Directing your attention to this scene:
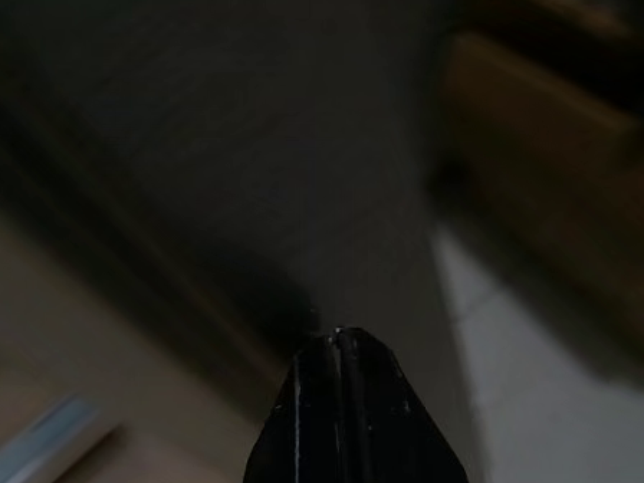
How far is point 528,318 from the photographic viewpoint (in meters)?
0.96

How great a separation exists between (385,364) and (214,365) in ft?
0.09

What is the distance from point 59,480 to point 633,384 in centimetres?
92.6

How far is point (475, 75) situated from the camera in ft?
2.74

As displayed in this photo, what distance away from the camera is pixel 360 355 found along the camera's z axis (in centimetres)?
8.8

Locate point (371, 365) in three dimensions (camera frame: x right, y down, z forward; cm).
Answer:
(0.7, 1.8, 8.7)

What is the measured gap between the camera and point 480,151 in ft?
2.99

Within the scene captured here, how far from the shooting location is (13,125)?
0.276 feet

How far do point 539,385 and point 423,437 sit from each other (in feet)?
2.92

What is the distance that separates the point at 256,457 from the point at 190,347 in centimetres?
2.1

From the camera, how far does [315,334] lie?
109 mm

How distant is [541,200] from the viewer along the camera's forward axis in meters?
0.86

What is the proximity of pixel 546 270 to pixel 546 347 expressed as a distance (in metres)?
0.14

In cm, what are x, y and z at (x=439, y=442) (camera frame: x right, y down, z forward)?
(1.6, 2.7, 7.9)

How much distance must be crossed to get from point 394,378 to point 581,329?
0.93 meters

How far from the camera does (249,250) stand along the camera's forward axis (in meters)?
0.09

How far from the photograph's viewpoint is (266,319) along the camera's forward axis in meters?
0.10

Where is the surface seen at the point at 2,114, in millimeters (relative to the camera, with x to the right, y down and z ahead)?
(-47, -19, 83)
